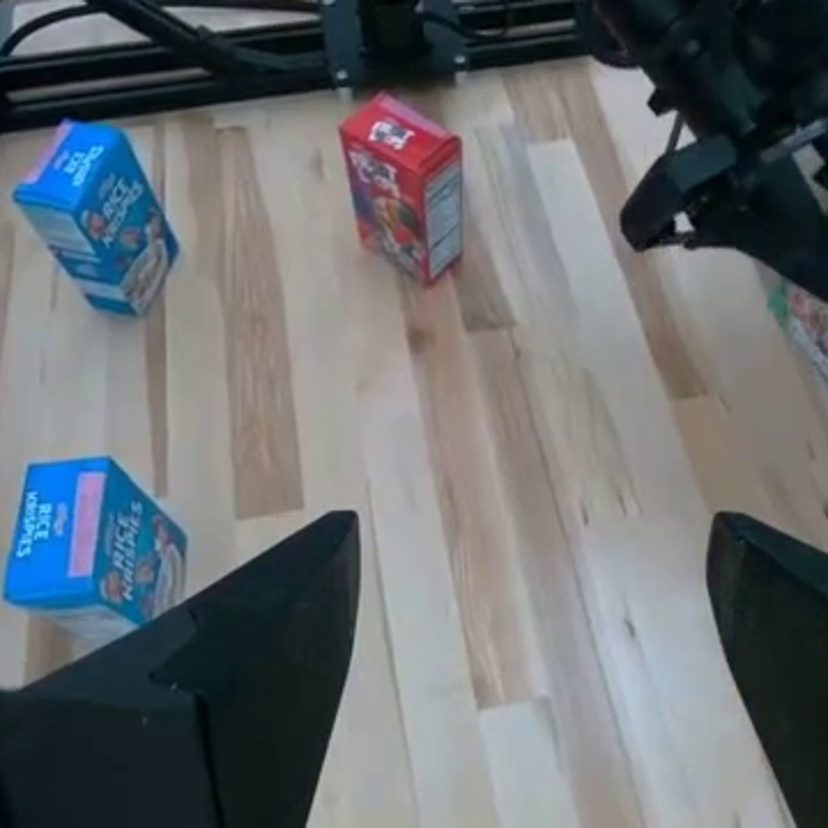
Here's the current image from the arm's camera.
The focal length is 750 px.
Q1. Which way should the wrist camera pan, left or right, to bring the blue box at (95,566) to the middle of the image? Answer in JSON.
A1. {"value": "left"}

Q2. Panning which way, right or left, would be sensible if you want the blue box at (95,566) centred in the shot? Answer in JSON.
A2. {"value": "left"}

